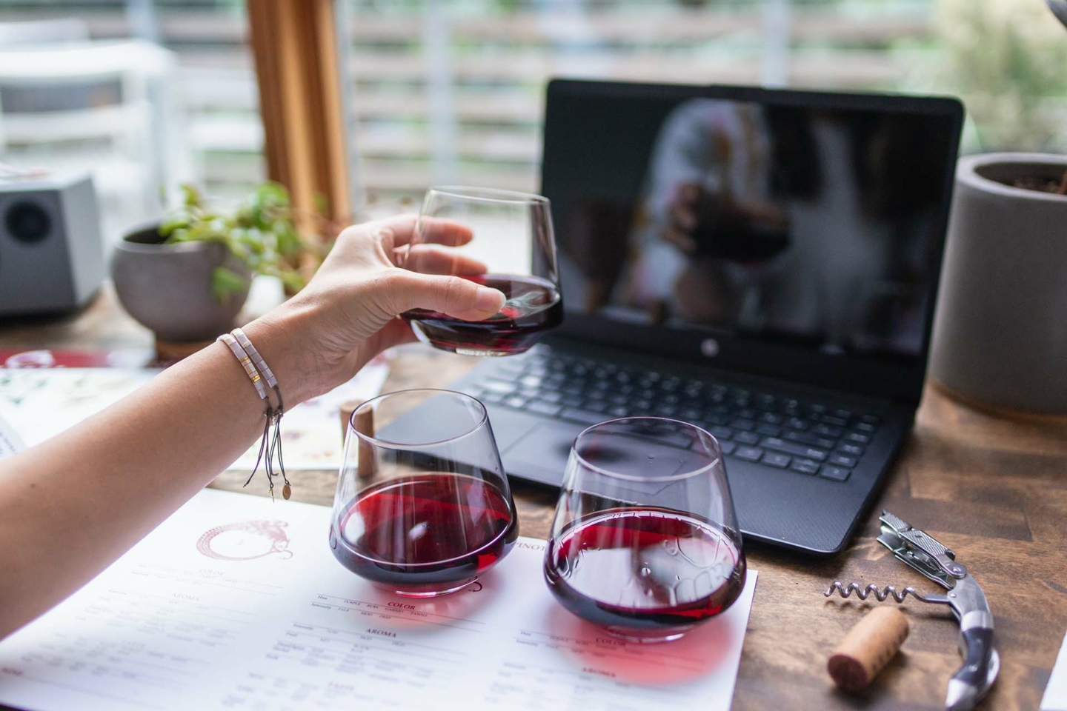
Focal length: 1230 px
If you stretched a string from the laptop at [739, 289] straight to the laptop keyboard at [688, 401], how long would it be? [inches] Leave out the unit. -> 3.8
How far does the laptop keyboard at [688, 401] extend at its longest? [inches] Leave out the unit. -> 10.2
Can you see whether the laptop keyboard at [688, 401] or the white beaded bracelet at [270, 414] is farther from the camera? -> laptop keyboard
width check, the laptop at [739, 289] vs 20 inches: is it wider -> No.
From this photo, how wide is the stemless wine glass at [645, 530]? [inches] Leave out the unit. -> 4.1
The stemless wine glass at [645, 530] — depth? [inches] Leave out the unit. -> 22.1
